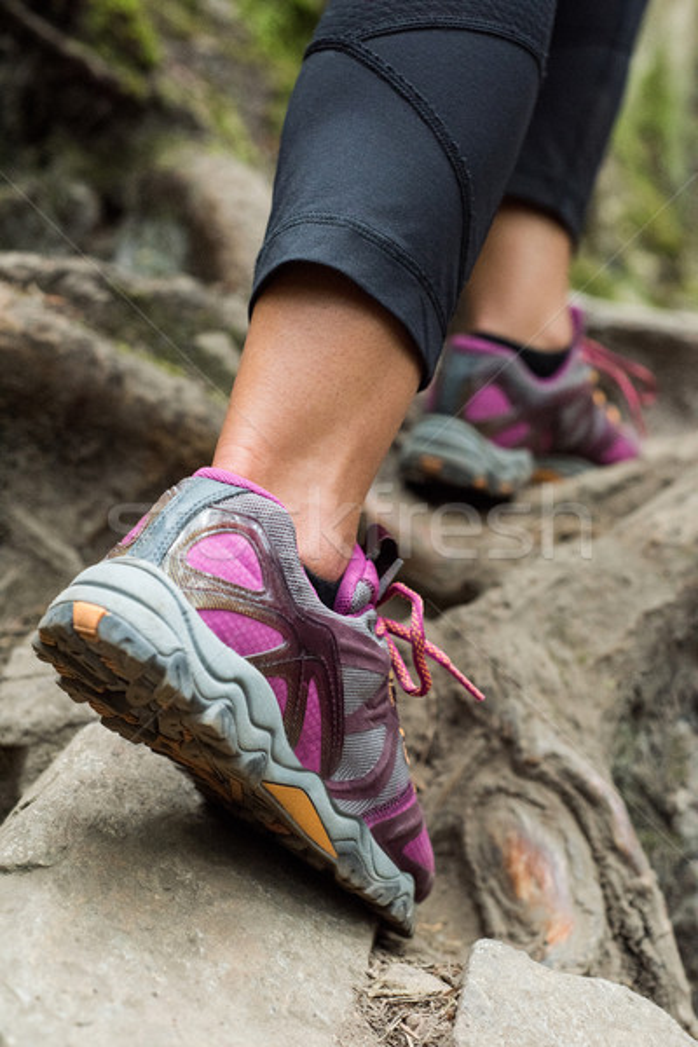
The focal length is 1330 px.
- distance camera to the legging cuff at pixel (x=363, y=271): 26.1 in.
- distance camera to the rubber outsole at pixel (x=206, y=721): 23.9 in.
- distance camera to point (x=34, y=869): 25.5 in.
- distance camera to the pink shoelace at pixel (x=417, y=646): 29.1 in.
